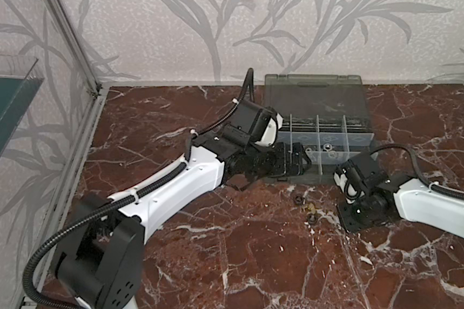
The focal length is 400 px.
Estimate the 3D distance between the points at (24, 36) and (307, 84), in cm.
76.8
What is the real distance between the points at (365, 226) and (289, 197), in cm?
21.5
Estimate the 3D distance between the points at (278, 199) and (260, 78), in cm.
43.1
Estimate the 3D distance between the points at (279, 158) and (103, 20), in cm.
67.5
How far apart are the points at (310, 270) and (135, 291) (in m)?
0.464
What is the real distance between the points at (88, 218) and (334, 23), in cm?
87.1
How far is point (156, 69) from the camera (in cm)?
124.0
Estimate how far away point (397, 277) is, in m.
0.866
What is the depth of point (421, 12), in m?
1.102
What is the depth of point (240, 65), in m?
1.239
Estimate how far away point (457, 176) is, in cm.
103.4
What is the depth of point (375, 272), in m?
0.875
